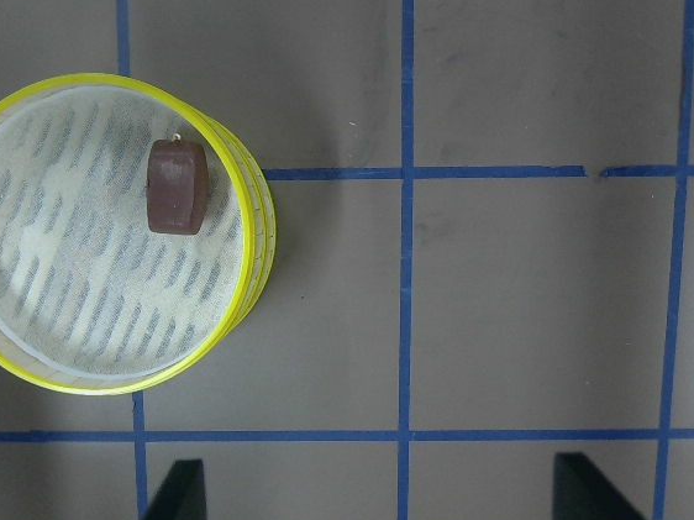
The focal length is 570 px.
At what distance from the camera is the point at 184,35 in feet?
1.569

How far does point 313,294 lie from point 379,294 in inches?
2.34

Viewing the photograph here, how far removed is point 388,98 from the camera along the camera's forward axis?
0.485 metres

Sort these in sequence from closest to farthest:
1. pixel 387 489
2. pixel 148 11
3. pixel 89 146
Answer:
1. pixel 89 146
2. pixel 148 11
3. pixel 387 489

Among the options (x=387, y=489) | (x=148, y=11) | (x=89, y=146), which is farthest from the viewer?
(x=387, y=489)

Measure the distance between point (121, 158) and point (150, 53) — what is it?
0.412 ft

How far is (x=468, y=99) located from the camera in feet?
1.593

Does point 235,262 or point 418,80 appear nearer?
point 235,262

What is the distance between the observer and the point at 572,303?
1.671ft

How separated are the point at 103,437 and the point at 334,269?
0.875 feet

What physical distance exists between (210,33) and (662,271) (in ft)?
1.449

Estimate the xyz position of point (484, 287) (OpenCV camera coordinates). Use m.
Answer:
(0.122, 0.024, 0.508)

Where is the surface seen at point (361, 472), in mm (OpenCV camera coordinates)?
(13, 197, 531)

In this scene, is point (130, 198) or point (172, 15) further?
point (172, 15)

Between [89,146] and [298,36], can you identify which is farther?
[298,36]

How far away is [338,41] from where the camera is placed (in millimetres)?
479

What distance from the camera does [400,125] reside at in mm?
488

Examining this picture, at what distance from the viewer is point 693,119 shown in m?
0.487

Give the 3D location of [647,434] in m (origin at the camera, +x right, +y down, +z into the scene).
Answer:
(0.274, 0.159, 0.525)

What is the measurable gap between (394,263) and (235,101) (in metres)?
0.196

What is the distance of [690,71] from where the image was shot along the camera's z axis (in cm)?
48.2

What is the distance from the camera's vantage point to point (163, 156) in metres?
0.378

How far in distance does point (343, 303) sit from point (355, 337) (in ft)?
0.109
